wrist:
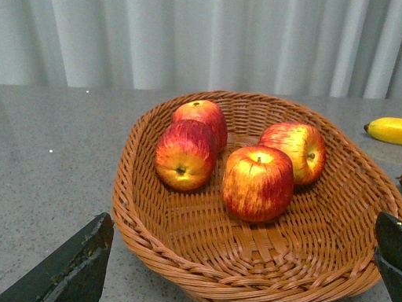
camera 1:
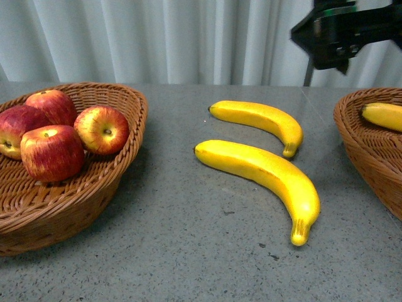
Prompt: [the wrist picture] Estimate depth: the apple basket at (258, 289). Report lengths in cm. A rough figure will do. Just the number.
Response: 17

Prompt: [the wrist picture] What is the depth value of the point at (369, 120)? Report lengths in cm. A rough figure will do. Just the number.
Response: 56

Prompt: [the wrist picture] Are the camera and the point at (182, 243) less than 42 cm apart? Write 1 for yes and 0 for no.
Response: 1

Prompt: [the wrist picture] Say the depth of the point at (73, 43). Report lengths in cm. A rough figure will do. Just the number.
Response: 63

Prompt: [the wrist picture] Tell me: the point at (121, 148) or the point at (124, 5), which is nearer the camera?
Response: point at (121, 148)

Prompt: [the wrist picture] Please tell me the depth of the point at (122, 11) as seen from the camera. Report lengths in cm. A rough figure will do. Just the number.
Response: 61

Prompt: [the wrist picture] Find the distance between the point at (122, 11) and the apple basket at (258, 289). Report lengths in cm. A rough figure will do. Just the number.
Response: 59

